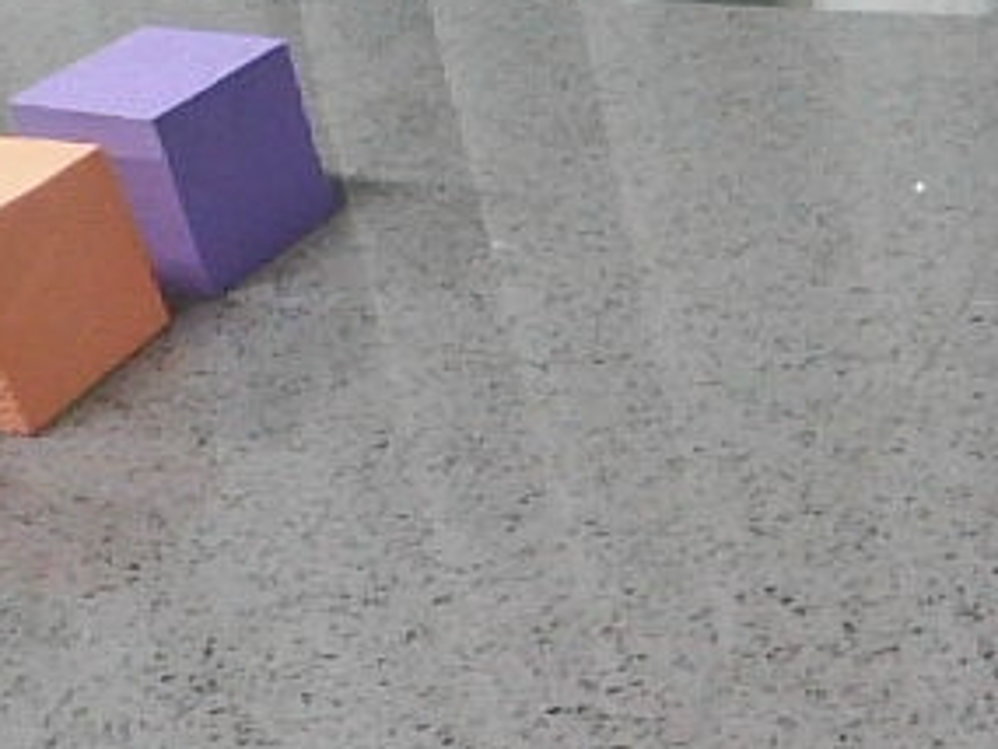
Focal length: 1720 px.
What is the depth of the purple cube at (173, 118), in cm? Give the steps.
Real span: about 8.3 cm
Endpoints: (116, 38), (271, 254)
Span in pixels = sqrt((271 - 116)^2 + (254 - 38)^2) = 266 px
Depth = focal length * real span / span in pixels = 1720 * 8.3 / 266 = 53.7 cm
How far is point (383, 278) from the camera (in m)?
0.53
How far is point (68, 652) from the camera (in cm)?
39.5
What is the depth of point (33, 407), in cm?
47.4
